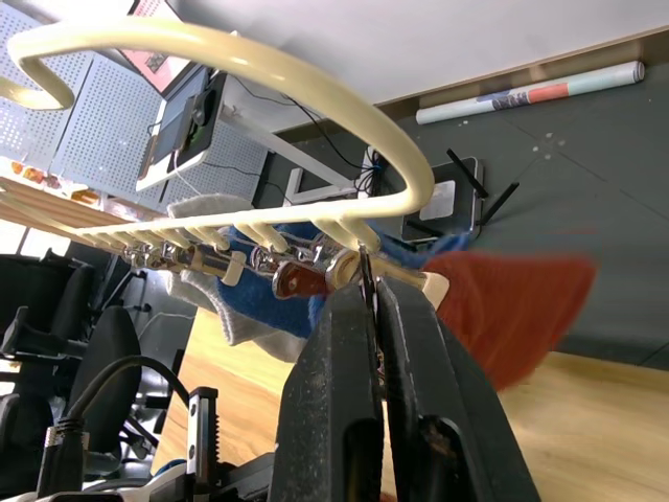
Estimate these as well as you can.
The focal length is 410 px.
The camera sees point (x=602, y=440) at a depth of 24 centimetres.
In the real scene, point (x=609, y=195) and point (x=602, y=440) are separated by 79 centimetres, point to point.
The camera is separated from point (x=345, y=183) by 140 centimetres.
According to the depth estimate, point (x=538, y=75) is 101 centimetres from the camera.
